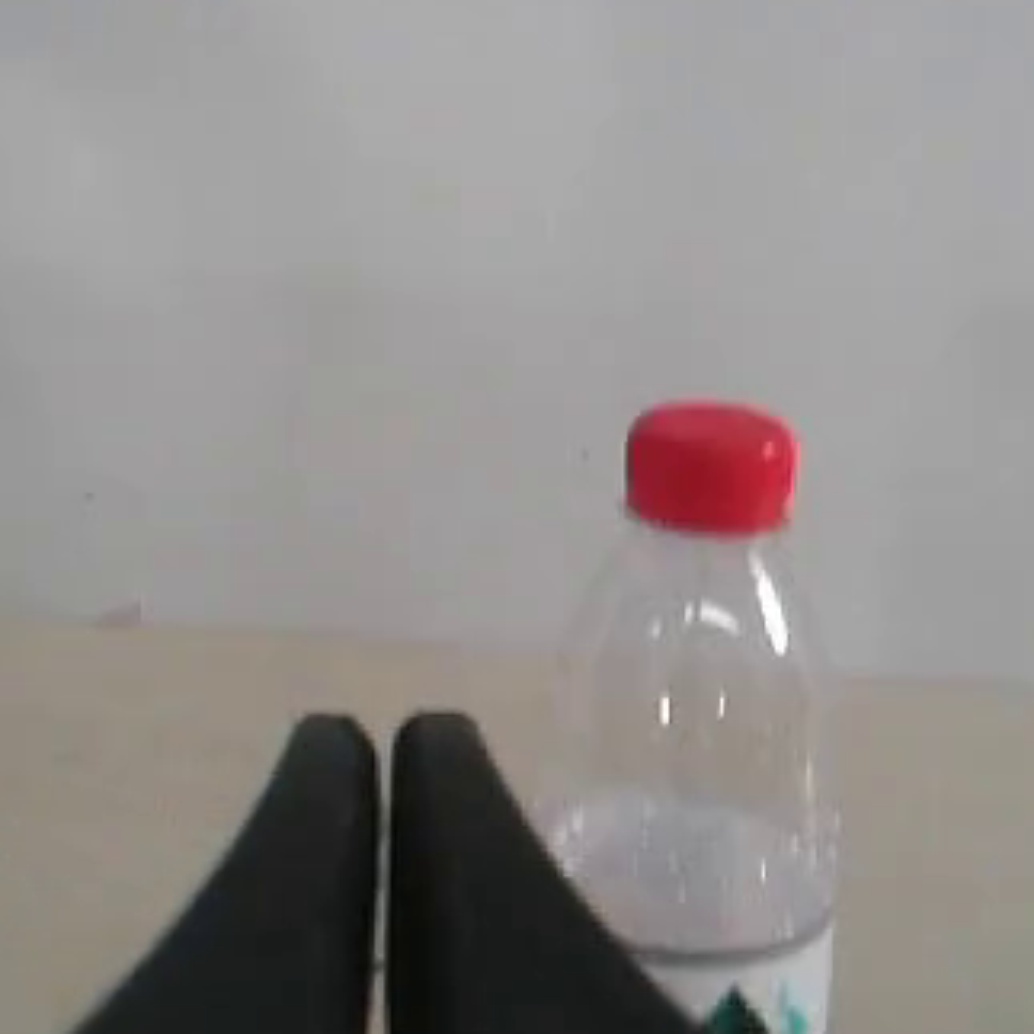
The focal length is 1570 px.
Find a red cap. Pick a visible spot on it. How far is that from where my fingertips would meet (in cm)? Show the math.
Where the fingertips would meet: at (397, 821), depth ≈ 12.0 cm
Red cap: at (705, 465), depth ≈ 29.0 cm
Forward = object depth − fingertip depth = 29.0 − 12.0 = 17.0 cm
Right of the fingertips ≈ 5.6 cm
Down from the fingertips ≈ -2.0 cm
Distance = √(forward² + right² + down²) = √(17.0² + 5.6² + (-2.0)²) = 18.0 cm
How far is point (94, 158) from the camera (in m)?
0.656
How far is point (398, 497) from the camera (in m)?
0.689
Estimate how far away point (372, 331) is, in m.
0.664
